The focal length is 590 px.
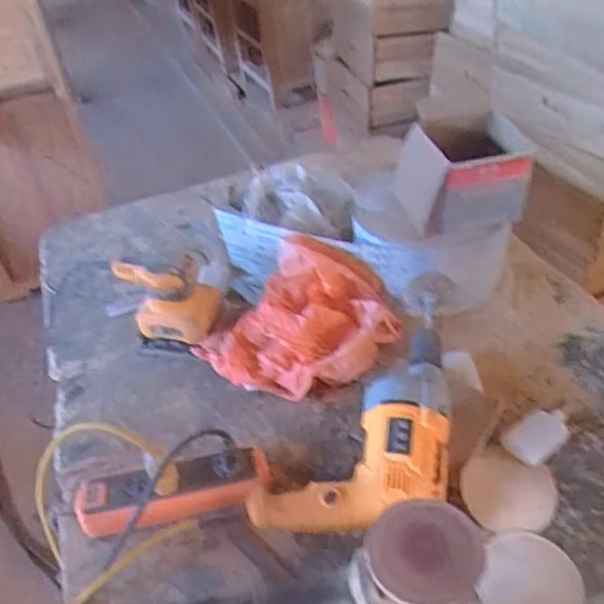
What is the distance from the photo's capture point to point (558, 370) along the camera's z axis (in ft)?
2.434

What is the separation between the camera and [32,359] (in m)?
1.759

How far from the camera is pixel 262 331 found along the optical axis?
0.765 m

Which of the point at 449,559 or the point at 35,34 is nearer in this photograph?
the point at 449,559

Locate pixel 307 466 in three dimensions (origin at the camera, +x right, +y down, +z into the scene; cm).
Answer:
(0.7, 18.8, 67.1)

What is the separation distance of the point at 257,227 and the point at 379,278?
0.195 meters

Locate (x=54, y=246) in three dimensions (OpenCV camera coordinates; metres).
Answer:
(-0.448, -0.099, 1.080)

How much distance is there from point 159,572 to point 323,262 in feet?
1.379

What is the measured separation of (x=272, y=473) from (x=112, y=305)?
0.408m

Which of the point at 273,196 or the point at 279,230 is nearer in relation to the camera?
the point at 279,230

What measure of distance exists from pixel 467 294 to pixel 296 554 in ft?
1.373

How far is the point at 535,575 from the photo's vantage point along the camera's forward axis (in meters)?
0.554

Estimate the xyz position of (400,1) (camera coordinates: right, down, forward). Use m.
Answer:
(0.273, -0.831, 1.680)

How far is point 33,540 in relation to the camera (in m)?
1.375

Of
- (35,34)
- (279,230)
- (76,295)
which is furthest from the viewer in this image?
(35,34)

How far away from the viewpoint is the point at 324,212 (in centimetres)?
92.7

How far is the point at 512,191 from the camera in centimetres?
75.5

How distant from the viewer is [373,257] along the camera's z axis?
78.5 centimetres

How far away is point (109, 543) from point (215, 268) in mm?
446

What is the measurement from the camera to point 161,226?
106.1 centimetres

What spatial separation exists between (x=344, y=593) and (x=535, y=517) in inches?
8.88

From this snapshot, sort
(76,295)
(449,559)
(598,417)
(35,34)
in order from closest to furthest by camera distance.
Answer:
1. (449,559)
2. (598,417)
3. (76,295)
4. (35,34)

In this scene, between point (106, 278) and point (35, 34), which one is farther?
point (35, 34)
